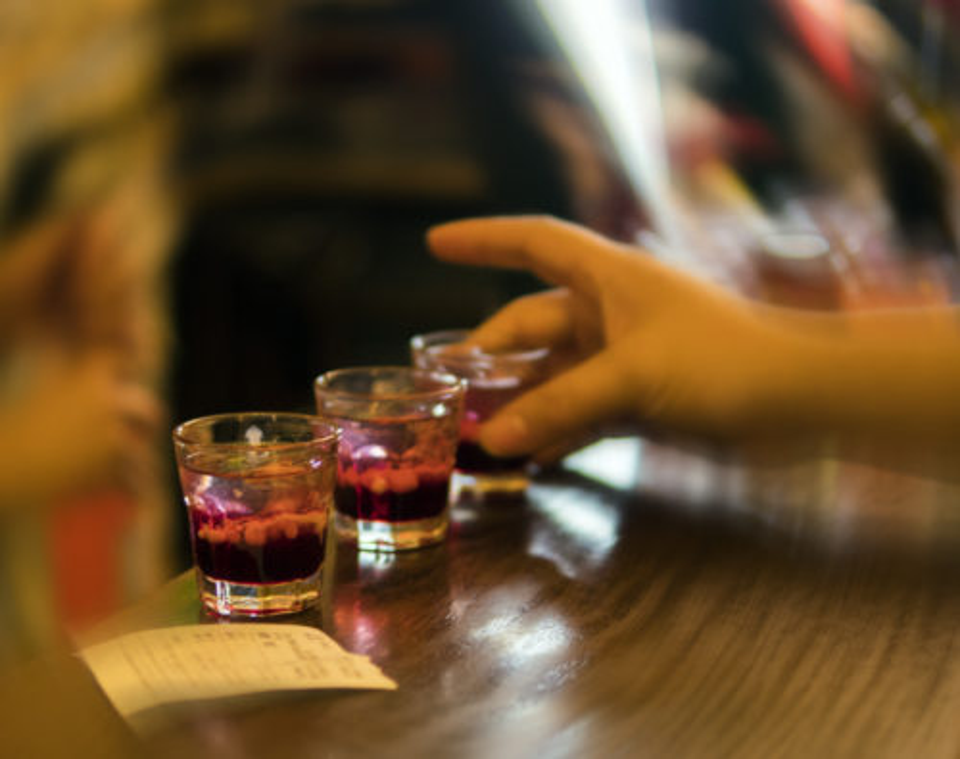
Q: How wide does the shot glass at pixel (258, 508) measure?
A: 2.0 inches
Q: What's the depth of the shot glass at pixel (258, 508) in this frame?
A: 24.1 inches
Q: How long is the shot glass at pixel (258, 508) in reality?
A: 2.8 inches
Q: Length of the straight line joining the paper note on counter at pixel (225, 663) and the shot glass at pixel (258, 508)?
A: 2.9 inches
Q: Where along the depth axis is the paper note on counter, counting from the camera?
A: 21.7 inches
